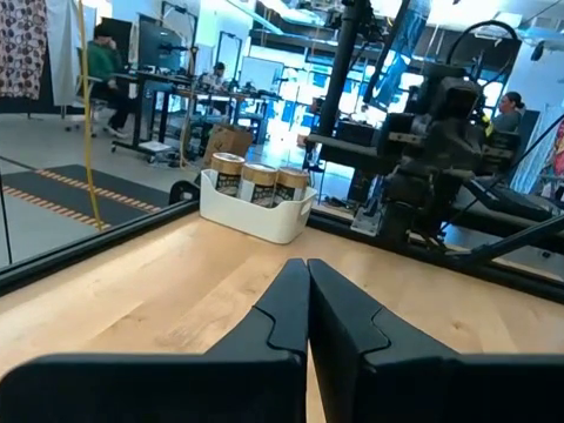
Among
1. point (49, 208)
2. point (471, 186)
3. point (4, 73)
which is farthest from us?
point (4, 73)

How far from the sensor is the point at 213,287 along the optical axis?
471 mm

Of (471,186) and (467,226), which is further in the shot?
(471,186)

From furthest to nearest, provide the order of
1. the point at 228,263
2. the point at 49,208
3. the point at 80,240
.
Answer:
the point at 49,208 → the point at 228,263 → the point at 80,240

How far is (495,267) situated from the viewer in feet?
2.373

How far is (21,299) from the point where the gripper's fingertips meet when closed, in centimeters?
37.3

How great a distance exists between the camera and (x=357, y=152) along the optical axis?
3.493 feet

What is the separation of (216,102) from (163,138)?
807 millimetres

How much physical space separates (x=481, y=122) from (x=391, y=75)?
0.501 metres

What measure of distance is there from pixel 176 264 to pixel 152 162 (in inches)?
156.75

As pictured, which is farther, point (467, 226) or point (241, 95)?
point (241, 95)

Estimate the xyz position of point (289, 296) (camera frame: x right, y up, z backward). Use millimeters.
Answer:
(2, -18, -80)

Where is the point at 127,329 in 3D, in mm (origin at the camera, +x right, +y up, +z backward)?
(-149, -114, -360)

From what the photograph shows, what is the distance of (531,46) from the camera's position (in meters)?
4.928

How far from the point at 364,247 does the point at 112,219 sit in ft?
7.512

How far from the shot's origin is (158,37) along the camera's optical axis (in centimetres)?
416.1

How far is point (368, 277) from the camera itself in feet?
1.969

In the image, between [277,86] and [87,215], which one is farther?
[277,86]

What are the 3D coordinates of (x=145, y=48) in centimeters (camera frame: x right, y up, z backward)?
(-149.4, 177.3, -408.8)

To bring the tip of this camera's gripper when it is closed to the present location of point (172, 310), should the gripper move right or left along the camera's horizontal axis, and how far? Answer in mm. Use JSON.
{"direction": "left", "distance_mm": 125}

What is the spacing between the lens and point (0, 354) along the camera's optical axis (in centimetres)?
29.5

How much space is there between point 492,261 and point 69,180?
3242 millimetres

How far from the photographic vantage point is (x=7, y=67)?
468.2 centimetres

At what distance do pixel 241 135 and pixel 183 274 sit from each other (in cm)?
239.8

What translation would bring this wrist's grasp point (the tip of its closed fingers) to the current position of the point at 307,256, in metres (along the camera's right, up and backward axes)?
(0.035, -0.054, -0.514)

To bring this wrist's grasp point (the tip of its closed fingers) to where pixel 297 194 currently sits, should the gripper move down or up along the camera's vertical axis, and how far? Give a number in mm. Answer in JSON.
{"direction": "up", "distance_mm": 50}

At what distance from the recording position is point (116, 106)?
4.411m
